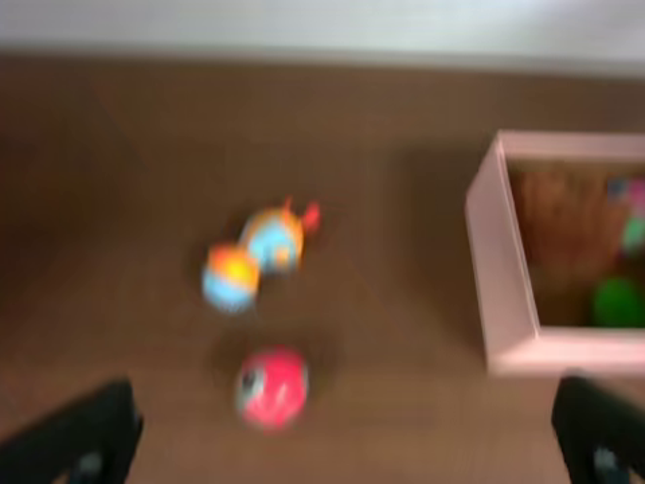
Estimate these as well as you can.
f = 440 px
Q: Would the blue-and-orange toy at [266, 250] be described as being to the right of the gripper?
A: no
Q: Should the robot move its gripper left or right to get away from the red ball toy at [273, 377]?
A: right
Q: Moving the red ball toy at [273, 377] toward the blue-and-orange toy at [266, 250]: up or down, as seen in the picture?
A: up
